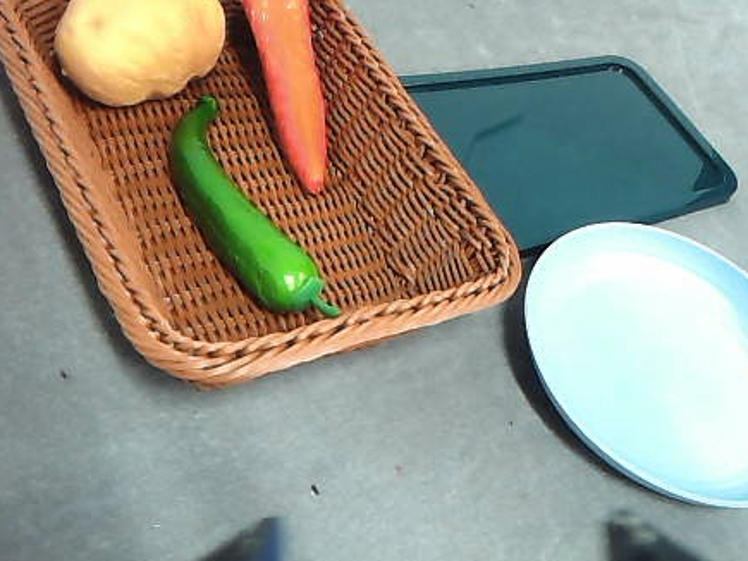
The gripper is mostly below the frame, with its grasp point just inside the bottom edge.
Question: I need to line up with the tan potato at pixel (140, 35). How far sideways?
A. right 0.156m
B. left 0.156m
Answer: B

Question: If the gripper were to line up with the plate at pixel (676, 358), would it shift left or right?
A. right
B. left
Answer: A

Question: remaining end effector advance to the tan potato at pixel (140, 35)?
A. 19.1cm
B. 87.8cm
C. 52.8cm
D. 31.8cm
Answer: D

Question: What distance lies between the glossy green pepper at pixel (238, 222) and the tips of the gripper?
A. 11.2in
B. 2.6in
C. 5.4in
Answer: A

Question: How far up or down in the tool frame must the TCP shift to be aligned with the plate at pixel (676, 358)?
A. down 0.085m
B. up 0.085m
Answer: A

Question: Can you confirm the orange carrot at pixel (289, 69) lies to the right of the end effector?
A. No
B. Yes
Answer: A

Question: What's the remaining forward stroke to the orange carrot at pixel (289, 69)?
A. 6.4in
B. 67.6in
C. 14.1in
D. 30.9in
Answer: C

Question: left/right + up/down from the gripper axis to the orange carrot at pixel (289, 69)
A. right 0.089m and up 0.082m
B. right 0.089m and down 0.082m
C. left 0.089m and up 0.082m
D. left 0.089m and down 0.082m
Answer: C

